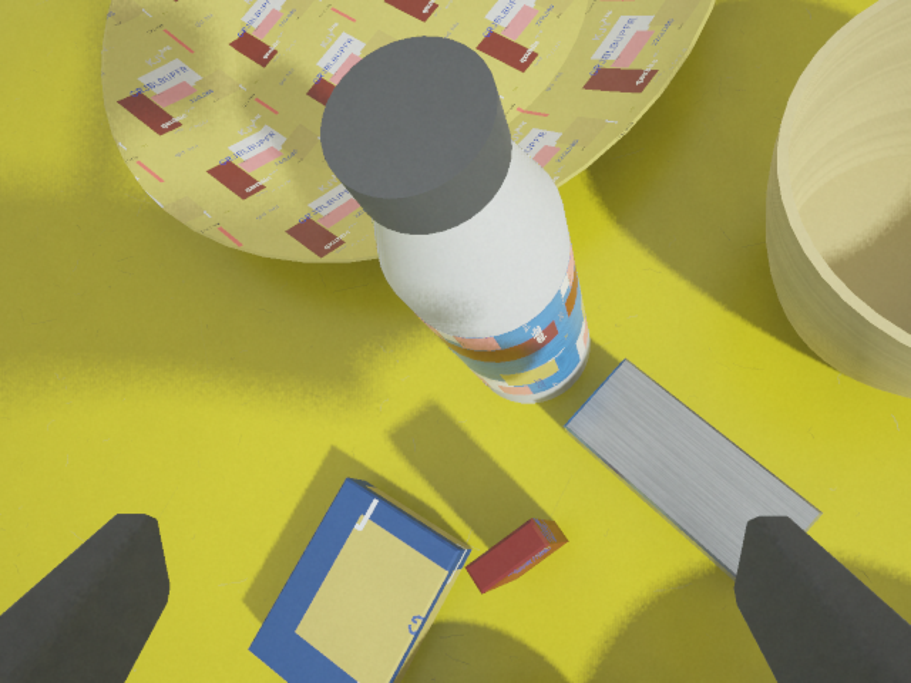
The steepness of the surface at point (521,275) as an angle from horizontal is 73°.
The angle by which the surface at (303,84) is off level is 0°.
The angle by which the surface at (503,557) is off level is 0°.
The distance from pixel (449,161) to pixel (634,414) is 0.120 meters.
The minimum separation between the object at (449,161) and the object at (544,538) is 0.040 meters.
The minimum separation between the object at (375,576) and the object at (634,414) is 0.050 meters.
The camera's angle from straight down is 22°.
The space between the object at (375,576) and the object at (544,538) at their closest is 0.011 meters.
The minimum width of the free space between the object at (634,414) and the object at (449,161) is 0.010 meters.
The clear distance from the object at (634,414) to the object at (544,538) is 0.024 meters.
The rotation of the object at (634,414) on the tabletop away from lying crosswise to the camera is 44°.
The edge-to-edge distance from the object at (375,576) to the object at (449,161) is 0.050 meters.
